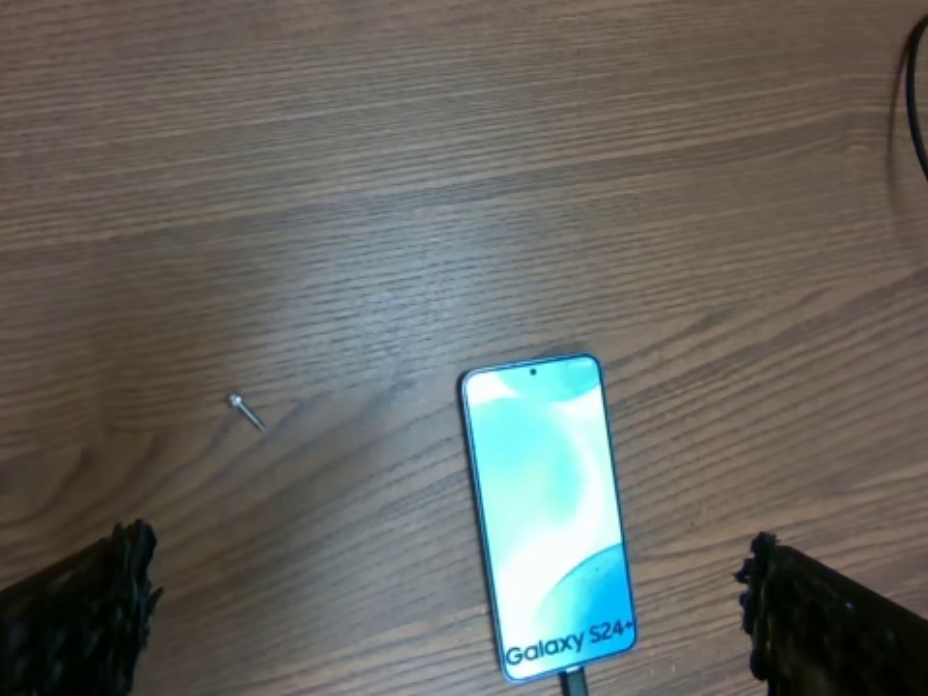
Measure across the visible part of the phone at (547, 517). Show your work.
Real size ≈ 7.4 cm
Edges: (482, 527), (619, 507)
Size in the image = √((619 - 482)² + (527 - 507)²) = 138 px
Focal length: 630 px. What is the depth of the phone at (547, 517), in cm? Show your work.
Depth = focal length × real size / size in the image = 630 × 7.4 / 138 = 33.8 cm
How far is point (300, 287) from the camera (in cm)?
29.9
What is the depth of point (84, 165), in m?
0.278
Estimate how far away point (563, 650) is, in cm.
31.6
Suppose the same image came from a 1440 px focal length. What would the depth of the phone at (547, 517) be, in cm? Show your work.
Depth = focal length × real size / size in the image = 1440 × 7.4 / 138 = 77.2 cm
